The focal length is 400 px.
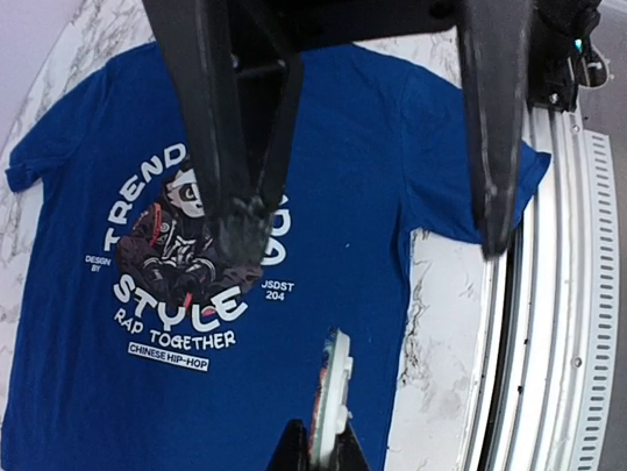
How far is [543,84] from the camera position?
16.19 inches

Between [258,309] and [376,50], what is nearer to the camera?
[258,309]

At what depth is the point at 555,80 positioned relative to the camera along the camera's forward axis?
408 mm

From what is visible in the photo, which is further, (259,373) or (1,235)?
(1,235)

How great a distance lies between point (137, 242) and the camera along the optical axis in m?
0.41

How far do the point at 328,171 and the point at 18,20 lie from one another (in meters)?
0.58

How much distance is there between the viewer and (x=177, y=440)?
350mm

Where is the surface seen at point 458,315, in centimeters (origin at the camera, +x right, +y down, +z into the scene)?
(13.7, 7.6, 35.4)

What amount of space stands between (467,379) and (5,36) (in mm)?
789

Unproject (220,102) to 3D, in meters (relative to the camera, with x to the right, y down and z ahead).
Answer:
(-0.017, -0.024, 0.069)

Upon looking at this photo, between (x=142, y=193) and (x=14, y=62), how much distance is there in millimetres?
378

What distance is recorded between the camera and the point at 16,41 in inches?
18.64

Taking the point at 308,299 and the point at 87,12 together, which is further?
the point at 87,12

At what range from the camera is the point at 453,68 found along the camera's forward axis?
1.407 feet

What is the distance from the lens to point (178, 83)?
0.07 m

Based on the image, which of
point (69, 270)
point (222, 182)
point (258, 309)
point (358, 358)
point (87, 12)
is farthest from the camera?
point (87, 12)

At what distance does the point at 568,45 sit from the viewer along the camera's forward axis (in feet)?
1.25

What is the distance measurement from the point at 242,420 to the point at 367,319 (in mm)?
155

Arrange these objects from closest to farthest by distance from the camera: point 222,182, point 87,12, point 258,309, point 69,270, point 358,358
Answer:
1. point 222,182
2. point 358,358
3. point 258,309
4. point 69,270
5. point 87,12

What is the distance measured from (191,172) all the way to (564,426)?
19.27 inches

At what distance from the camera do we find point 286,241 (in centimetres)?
39.3

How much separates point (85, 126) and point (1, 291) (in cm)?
25.9

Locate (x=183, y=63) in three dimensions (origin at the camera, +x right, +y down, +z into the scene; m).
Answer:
(-0.024, -0.032, 0.067)
